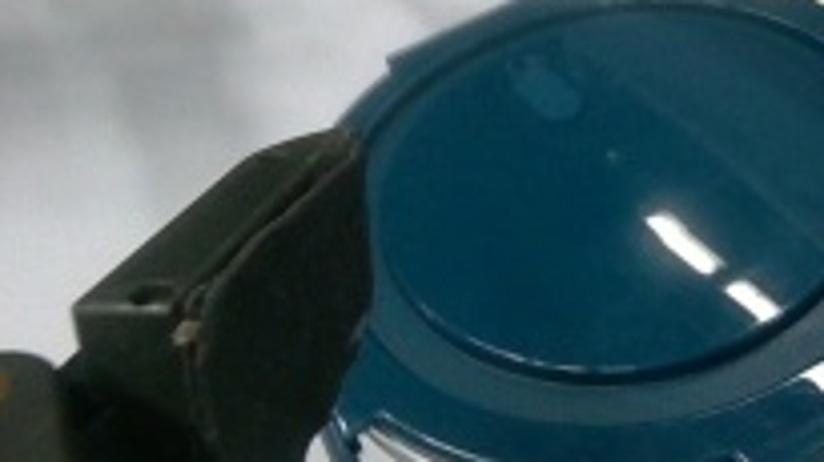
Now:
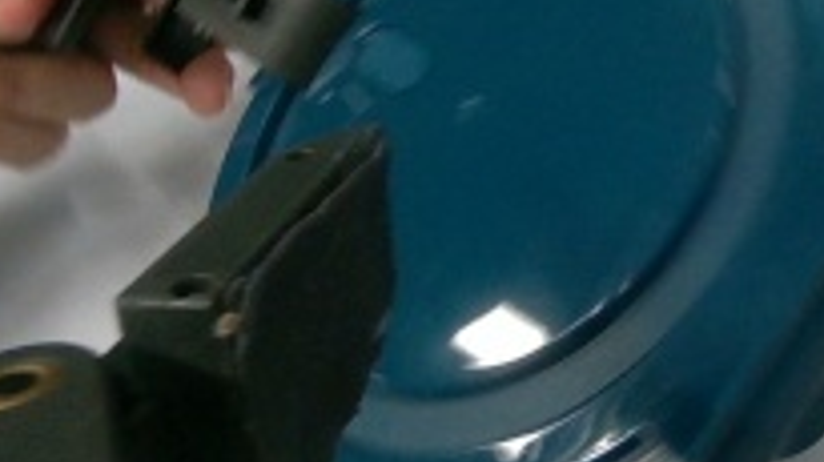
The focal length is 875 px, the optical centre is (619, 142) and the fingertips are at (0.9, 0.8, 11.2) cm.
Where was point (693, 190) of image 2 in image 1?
[808, 291]
